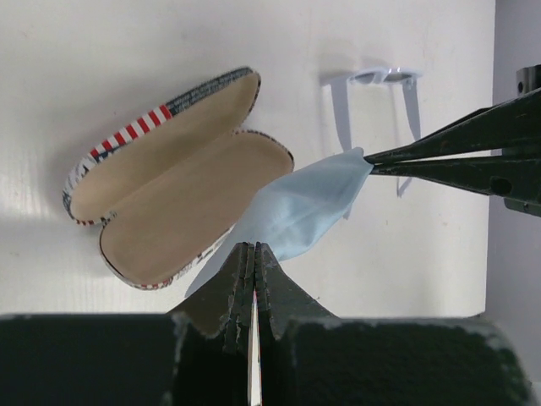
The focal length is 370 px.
Compare the depth of the spot at (x=512, y=377) and the spot at (x=452, y=85). Which is farther?
The spot at (x=452, y=85)

What's the distance to the spot at (x=64, y=149) from the camera position? Round it.
0.22 m

Compute the norm of the vector from the spot at (x=465, y=62) to the spot at (x=512, y=377). Round it.
0.73 m

How far into the scene is the spot at (x=292, y=55), counting from the camera? Round it.
0.35 m

